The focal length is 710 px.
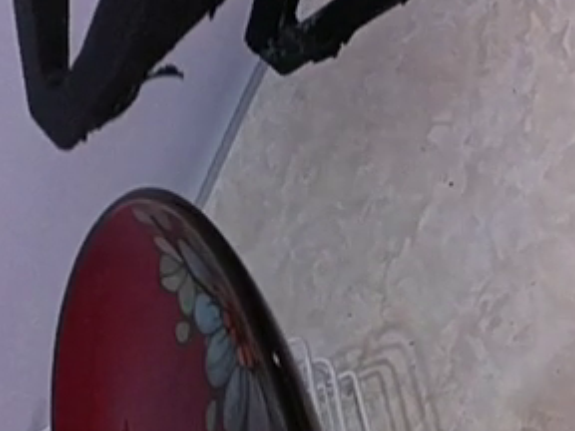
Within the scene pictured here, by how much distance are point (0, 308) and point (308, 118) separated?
0.291 m

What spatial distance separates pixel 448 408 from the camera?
38.5cm

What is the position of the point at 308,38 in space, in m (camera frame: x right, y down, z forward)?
(0.006, -0.050, 0.196)

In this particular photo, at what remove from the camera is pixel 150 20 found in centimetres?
10.9

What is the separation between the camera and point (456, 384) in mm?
385

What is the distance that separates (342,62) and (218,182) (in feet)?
0.482

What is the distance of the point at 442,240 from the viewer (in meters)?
0.421

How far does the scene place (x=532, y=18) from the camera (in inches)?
16.60

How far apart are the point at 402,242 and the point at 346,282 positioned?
4.9 cm

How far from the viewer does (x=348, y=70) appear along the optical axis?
20.71 inches

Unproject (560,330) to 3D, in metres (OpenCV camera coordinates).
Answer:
(0.144, 0.061, 0.352)

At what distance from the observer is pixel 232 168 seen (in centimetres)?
58.9

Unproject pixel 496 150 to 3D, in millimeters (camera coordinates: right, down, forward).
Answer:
(126, -40, 414)

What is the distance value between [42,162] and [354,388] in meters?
0.296

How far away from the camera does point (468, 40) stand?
0.453m

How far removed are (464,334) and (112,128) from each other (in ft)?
1.086

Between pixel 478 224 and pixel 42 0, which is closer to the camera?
pixel 42 0

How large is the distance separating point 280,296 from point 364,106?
0.489ft

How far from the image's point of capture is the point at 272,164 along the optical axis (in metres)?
0.553
